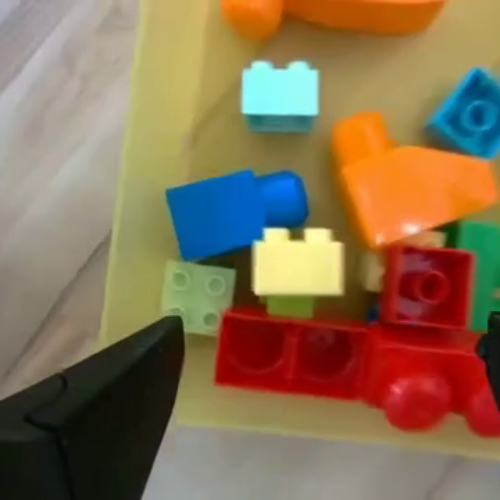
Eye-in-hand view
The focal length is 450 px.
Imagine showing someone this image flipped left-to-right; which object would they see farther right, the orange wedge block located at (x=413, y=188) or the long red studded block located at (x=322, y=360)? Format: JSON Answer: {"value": "the long red studded block"}
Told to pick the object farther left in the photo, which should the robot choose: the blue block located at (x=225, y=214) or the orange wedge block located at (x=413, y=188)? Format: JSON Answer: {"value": "the blue block"}
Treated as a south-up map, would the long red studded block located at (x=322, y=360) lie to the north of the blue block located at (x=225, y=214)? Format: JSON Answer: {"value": "yes"}
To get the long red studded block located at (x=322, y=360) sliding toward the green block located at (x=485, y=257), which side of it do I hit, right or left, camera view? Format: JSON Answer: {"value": "left"}
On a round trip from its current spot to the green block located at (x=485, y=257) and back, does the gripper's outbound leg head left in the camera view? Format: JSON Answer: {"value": "no"}
